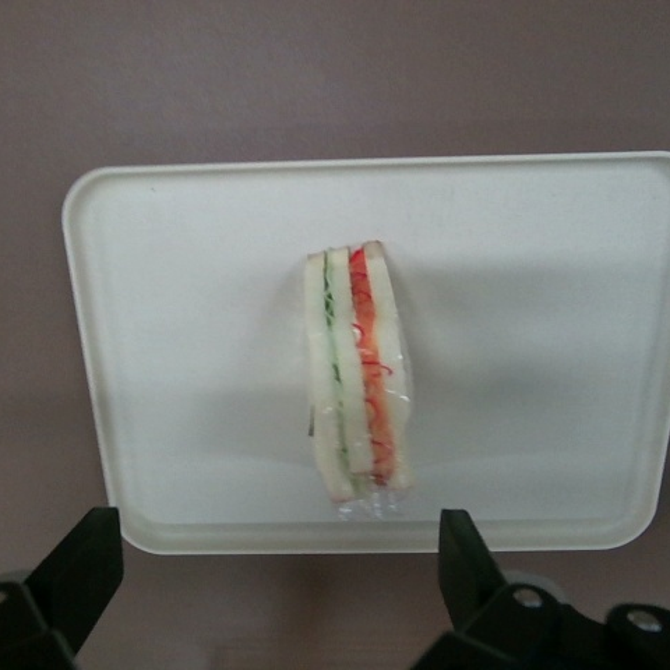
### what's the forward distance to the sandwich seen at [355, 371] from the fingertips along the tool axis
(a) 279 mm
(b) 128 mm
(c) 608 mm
b

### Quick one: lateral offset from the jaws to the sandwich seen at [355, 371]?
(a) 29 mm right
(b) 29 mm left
a

